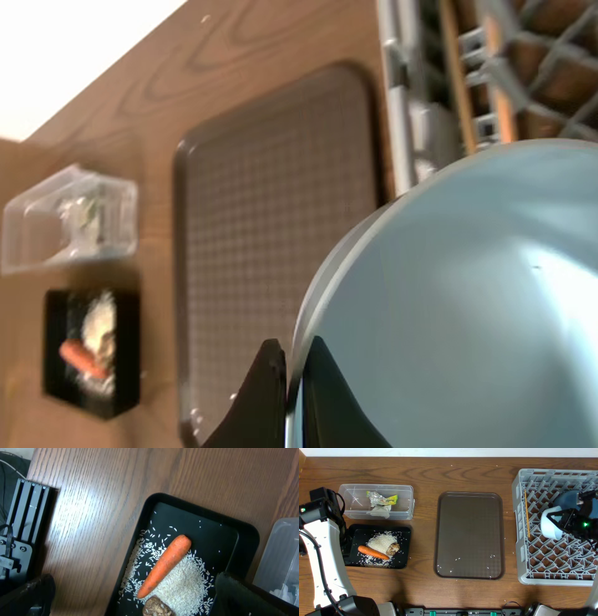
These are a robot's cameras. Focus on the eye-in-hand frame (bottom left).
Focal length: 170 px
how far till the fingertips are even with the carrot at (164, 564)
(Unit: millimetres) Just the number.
152
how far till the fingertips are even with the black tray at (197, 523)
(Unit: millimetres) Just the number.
196
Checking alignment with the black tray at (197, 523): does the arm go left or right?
right
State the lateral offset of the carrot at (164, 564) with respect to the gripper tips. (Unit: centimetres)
4.9 right
